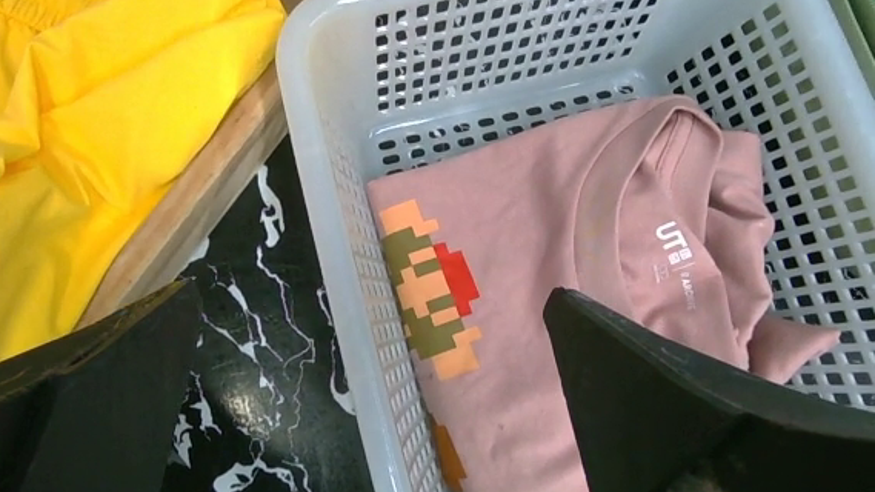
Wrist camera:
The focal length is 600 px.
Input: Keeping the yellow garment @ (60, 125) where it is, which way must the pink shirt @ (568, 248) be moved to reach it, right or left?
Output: left
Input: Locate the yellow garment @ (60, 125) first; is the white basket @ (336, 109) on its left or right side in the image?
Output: right
